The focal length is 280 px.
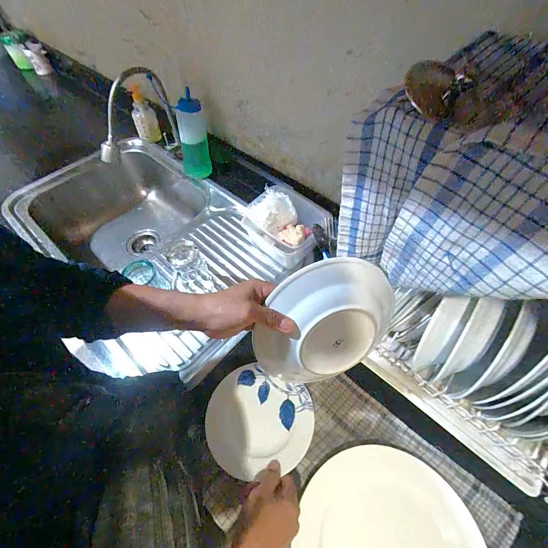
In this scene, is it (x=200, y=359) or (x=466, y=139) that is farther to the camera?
(x=200, y=359)

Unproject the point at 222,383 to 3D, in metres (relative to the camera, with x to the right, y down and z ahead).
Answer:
(-0.099, 0.210, 0.540)

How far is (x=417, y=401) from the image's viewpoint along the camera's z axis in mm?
497

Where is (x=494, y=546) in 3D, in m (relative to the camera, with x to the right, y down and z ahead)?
(0.325, 0.402, 0.415)

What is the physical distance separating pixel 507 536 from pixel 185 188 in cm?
111.4

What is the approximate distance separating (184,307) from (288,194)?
0.429 meters

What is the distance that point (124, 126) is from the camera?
1048 millimetres

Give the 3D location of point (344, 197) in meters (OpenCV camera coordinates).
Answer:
(0.080, -0.086, 0.318)

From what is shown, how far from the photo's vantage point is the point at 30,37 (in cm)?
129.9

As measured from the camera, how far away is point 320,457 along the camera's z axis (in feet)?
1.563

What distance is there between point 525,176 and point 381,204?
0.398 ft

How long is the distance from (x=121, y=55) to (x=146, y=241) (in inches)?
22.12

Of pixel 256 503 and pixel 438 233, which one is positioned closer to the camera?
pixel 438 233

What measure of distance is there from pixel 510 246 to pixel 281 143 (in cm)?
59.6

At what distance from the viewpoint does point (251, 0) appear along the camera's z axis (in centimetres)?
40.5

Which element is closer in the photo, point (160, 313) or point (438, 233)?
point (438, 233)

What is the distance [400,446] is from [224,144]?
2.738 ft

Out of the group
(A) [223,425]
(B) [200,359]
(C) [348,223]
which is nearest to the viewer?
(C) [348,223]

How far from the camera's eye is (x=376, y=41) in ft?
1.559

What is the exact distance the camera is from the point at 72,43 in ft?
3.449

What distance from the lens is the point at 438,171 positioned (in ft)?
0.739

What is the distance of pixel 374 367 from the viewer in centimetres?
52.4

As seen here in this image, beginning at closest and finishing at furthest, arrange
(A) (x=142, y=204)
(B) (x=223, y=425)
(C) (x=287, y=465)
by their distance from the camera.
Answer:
(C) (x=287, y=465) < (B) (x=223, y=425) < (A) (x=142, y=204)
